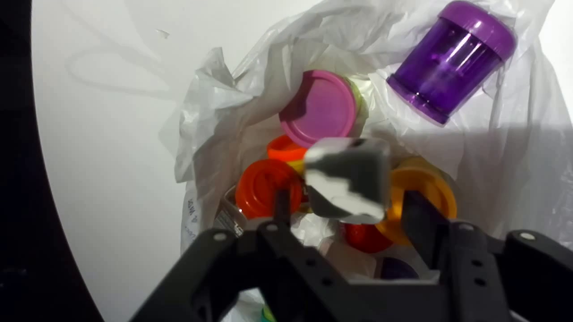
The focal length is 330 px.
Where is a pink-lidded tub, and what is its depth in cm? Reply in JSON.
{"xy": [320, 110], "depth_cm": 20.7}
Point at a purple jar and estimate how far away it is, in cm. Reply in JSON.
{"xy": [452, 63], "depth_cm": 18.3}
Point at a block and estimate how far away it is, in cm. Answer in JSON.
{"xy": [348, 179], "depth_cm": 16.6}
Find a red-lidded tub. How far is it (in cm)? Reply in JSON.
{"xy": [264, 188], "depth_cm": 21.0}
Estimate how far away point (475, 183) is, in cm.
22.9
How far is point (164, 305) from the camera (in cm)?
8.4
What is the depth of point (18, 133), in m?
1.204
